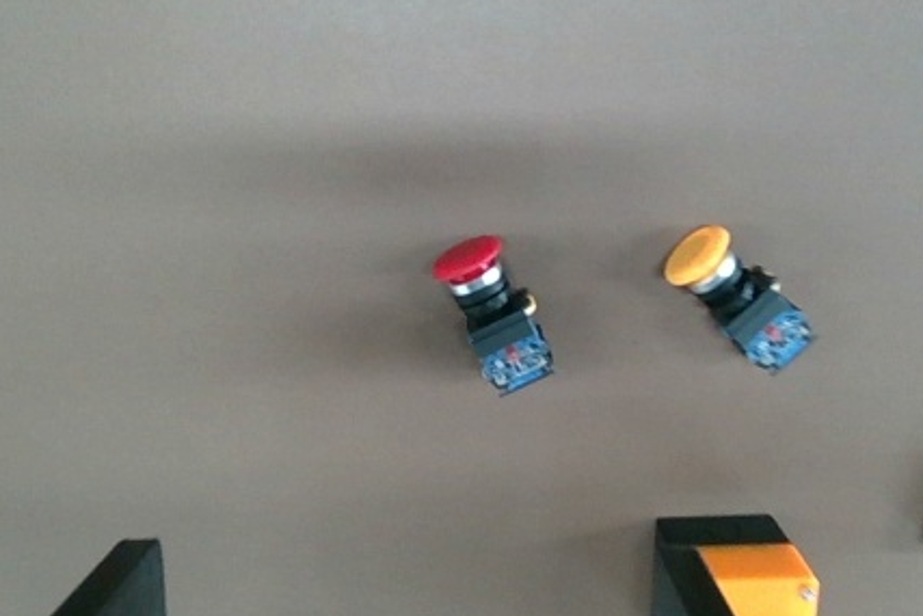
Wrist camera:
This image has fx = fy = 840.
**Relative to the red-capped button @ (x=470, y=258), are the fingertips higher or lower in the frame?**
Lower.

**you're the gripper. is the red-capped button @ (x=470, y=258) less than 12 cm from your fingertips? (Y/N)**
N.

